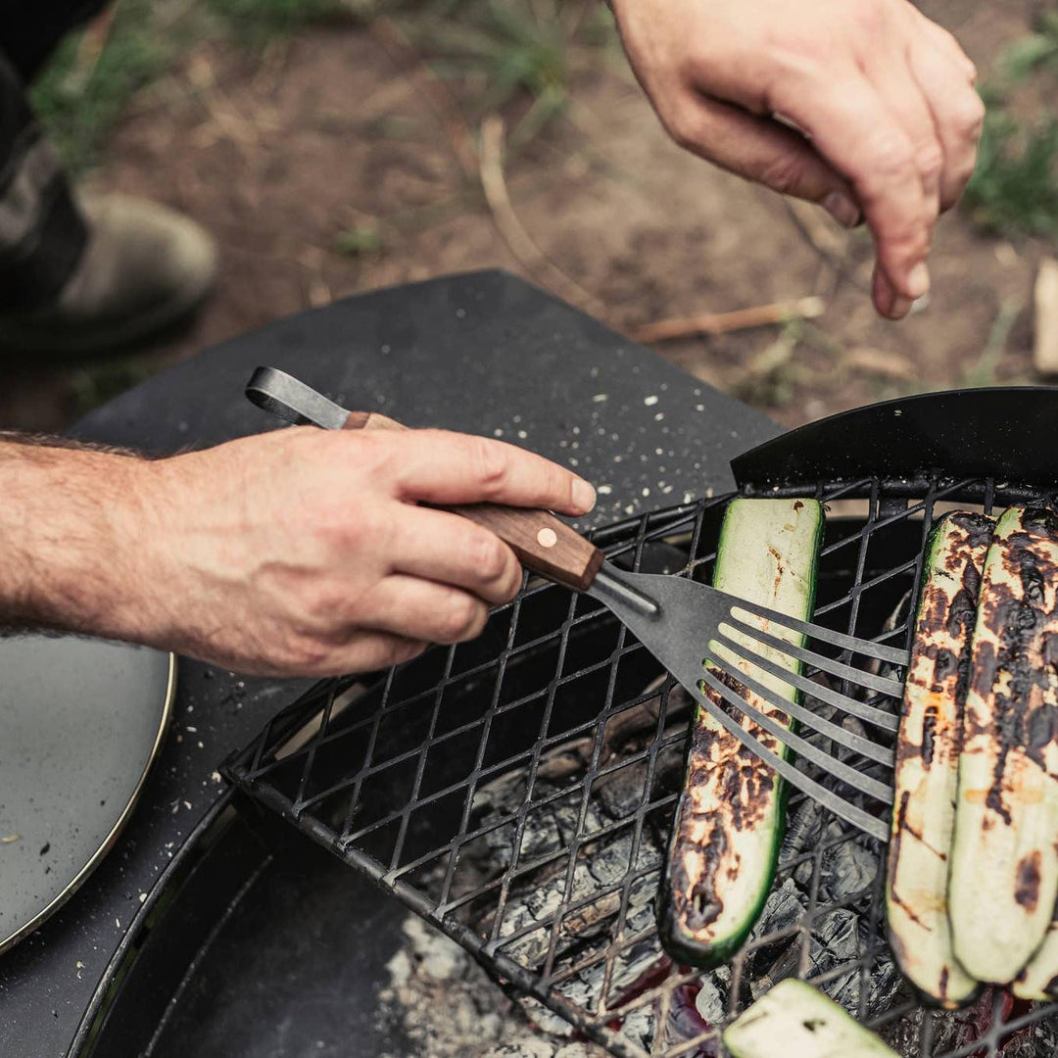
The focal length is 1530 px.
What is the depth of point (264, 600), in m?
0.56
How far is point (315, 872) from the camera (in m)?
0.75
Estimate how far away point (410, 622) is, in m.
0.56
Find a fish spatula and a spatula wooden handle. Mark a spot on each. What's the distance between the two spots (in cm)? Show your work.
Fish spatula: pixel (680, 626), depth: about 59.6 cm
Spatula wooden handle: pixel (518, 526), depth: about 57.6 cm
Gap in the image plane: about 7.4 cm
Depth gap = 59.6 - 57.6 = 2.0 cm
Total distance = sqrt(gap in the image plane^2 + depth gap^2) = sqrt(7.4^2 + 2.0^2) = 7.7 cm
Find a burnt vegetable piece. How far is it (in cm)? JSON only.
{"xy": [933, 761], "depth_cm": 56.8}
